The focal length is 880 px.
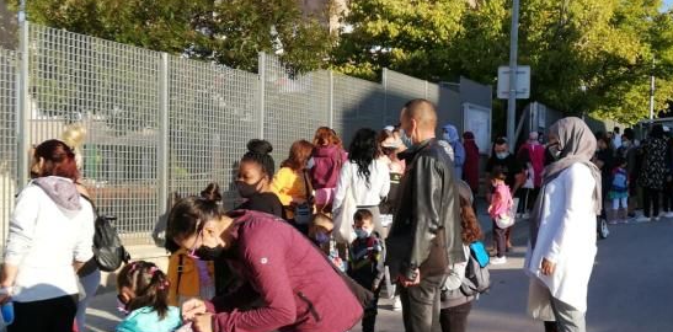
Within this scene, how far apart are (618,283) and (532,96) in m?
17.2

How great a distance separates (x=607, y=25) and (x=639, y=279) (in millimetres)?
19225

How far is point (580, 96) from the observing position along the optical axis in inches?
1044

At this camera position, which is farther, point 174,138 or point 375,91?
point 375,91

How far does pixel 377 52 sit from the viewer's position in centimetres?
2754

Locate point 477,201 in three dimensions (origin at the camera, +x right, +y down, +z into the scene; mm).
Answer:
(3198, 787, 19674)

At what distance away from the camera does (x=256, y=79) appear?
1220 cm

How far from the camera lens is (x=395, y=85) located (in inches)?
660

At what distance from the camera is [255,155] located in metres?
6.39

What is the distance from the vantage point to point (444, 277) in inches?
188

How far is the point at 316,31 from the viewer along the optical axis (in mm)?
16107

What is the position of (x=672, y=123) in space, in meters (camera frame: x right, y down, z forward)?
(9.66, -1.25, 24.55)

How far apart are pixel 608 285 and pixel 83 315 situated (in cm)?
558

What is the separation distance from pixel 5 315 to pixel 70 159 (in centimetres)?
90

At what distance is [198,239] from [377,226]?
3.65 meters

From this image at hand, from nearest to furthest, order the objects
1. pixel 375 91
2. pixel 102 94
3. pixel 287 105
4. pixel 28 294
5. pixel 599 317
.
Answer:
pixel 28 294
pixel 599 317
pixel 102 94
pixel 287 105
pixel 375 91

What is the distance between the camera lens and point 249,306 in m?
4.05

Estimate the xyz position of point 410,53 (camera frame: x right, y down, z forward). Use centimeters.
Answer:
(223, -337, 2648)

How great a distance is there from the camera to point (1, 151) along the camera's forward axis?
8.36 metres

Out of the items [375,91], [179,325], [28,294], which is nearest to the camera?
[179,325]

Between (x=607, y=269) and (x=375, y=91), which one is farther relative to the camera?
(x=375, y=91)

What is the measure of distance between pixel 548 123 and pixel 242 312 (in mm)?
22950

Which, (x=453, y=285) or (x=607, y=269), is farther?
(x=607, y=269)
